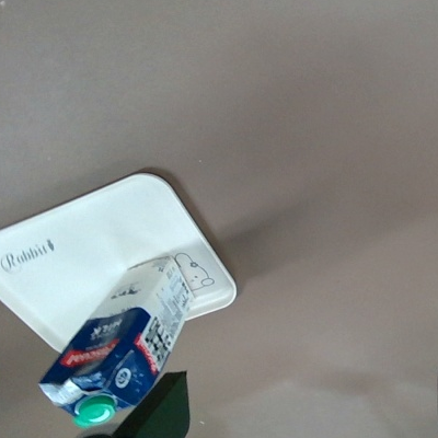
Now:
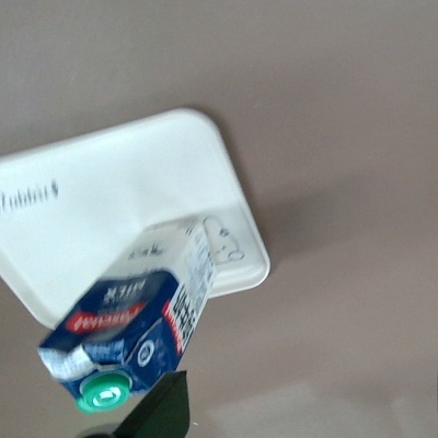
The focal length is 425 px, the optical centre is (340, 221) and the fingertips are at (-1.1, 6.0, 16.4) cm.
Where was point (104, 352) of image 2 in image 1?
[88, 381]
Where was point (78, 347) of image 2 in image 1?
[67, 380]
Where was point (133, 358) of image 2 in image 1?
[112, 383]
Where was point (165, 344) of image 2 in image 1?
[141, 368]
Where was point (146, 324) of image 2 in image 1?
[119, 356]
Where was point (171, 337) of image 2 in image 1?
[145, 362]
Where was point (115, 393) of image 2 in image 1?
[103, 411]
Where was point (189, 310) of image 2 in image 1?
[163, 336]
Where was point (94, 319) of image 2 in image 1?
[82, 354]
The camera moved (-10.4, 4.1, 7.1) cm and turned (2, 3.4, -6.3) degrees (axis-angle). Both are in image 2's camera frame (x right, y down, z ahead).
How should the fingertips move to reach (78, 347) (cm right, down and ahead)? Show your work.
Same point in image 1: (67, 380)
Lens distortion: small
Without the rotation = (67, 380) rotated by (-2, -3.4, 6.3) degrees = (8, 370)
Disparity in x = 8 − 78 = -70 px
Pixels from centre = 8 − 340 = -332 px
Depth = (focal length × move right − pixels from centre × move ahead) ÷ disparity = (425 × (-10.4) − (-332) × 7.1) ÷ (-70) = (-4420 − (-2357.2)) ÷ (-70) = -2062.8 ÷ (-70) = 29.5 cm
Right of the camera ≈ -18.5 cm
Down from the camera ≈ 8.8 cm
From the fingertips = (right, down, depth) − fingertips = (-18.5, 8.8, 29.5) − (-1.1, 6.0, 16.4) = (-17.4, 2.8, 13.1) cm
Between the fingers? no
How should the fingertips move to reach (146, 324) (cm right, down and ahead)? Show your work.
Same point in image 1: (119, 356)
Lens distortion: small
Without the rotation = (119, 356) rotated by (-2, -3.4, 6.3) degrees = (68, 350)
Disparity in x = 68 − 146 = -78 px
Pixels from centre = 68 − 340 = -272 px
Depth = (focal length × move right − pixels from centre × move ahead) ÷ disparity = (425 × (-10.4) − (-272) × 7.1) ÷ (-78) = (-4420 − (-1931.2)) ÷ (-78) = -2488.8 ÷ (-78) = 31.9 cm
Right of the camera ≈ -14.7 cm
Down from the camera ≈ 7.8 cm
From the fingertips = (right, down, depth) − fingertips = (-14.7, 7.8, 31.9) − (-1.1, 6.0, 16.4) = (-13.6, 1.8, 15.5) cm
Between the fingers? no
